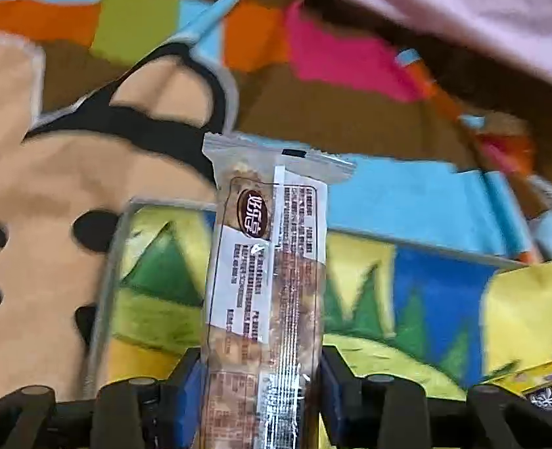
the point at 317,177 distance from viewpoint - 17.8cm
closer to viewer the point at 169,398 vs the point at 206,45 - The point at 169,398
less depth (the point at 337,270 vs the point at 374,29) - The point at 337,270
